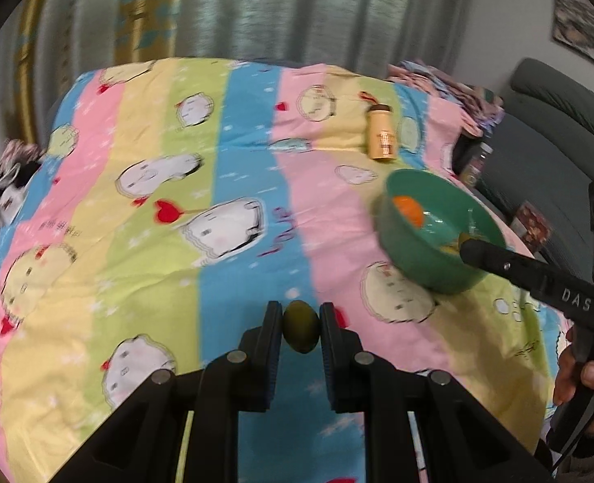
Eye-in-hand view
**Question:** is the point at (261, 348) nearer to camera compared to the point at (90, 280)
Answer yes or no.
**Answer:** yes

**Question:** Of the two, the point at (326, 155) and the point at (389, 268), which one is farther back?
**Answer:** the point at (326, 155)

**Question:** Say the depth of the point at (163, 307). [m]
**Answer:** 0.216 m

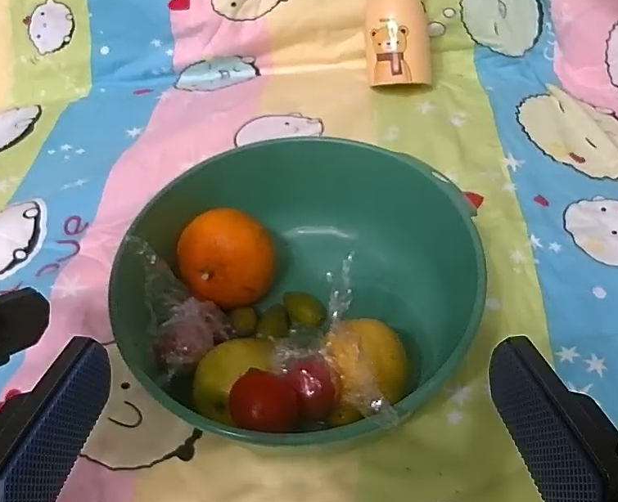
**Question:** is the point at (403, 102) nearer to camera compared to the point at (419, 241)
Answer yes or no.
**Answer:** no

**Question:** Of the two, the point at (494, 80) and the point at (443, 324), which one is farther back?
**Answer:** the point at (494, 80)

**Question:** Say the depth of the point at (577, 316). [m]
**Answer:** 0.329 m

